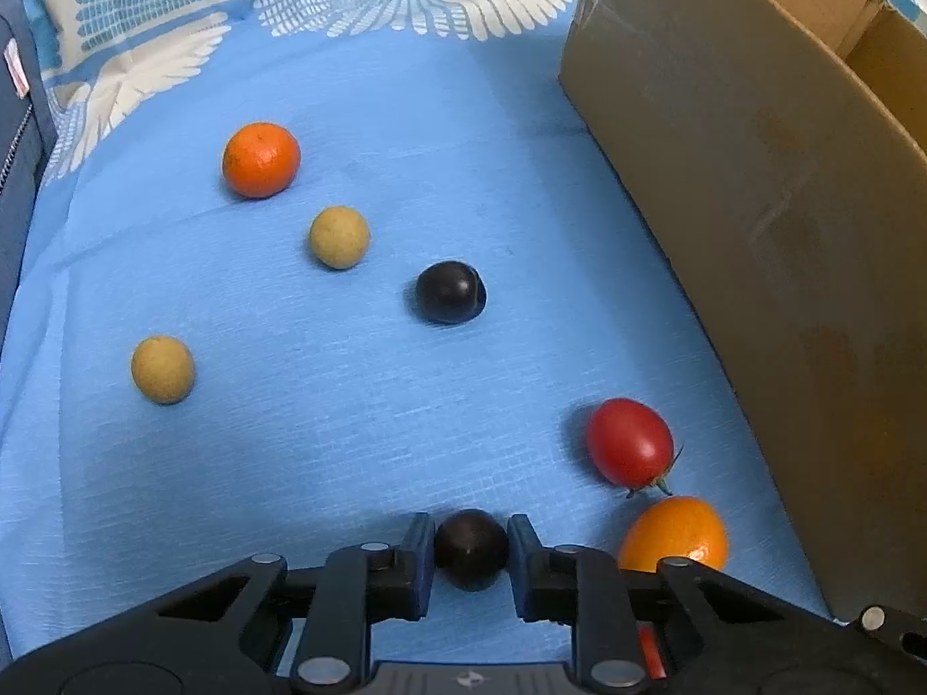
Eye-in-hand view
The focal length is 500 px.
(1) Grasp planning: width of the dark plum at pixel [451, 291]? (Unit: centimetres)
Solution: About 2.8 cm across.
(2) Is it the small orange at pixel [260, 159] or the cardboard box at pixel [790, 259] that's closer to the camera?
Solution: The cardboard box.
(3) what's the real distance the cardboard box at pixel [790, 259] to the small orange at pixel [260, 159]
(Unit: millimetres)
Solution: Looks like 229 mm.
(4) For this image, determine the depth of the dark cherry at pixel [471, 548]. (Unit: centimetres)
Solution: I'd estimate 13.6 cm.
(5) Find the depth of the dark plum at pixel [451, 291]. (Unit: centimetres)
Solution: Around 18.8 cm.
